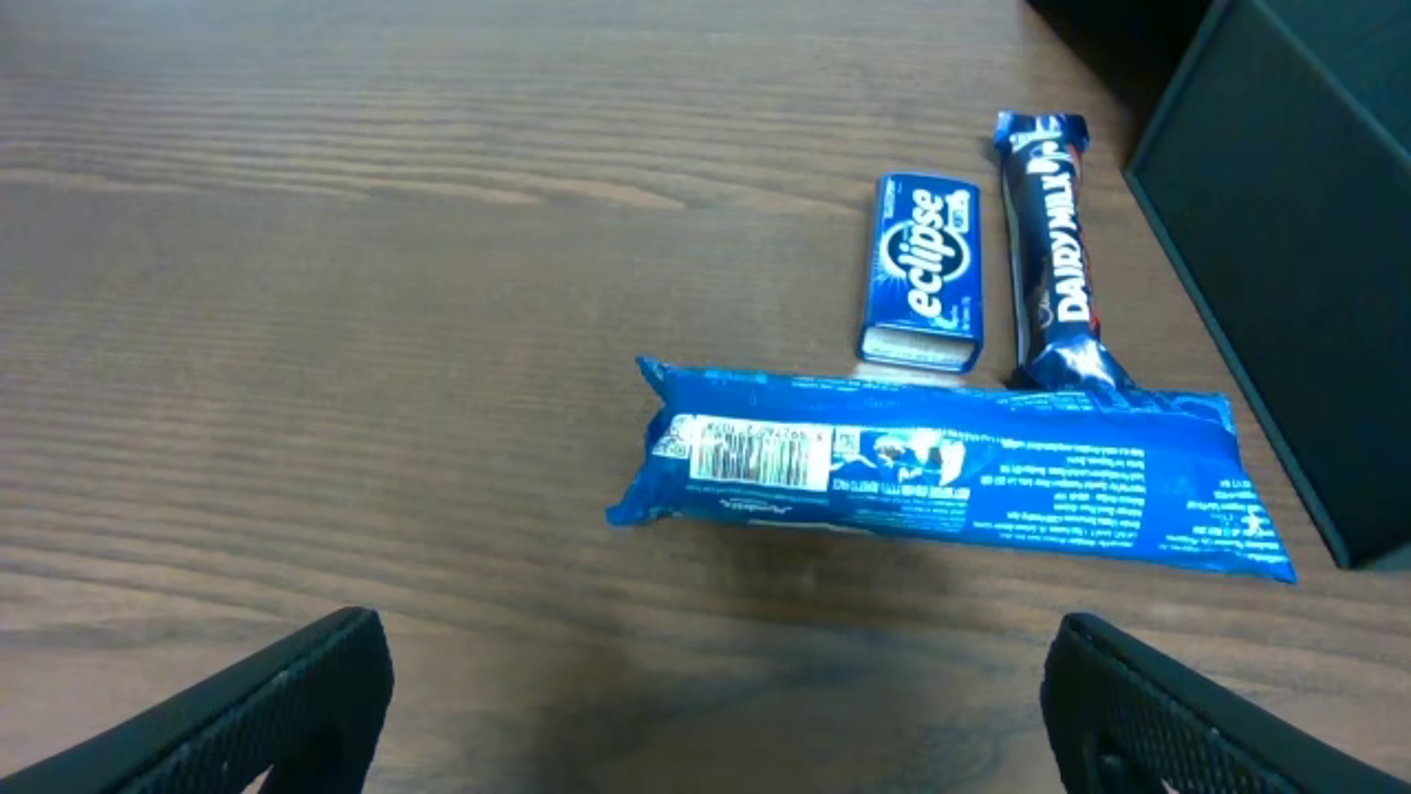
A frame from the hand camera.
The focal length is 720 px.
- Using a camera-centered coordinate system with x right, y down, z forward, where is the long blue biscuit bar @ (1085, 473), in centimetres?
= [9.7, 1.9, 18.3]
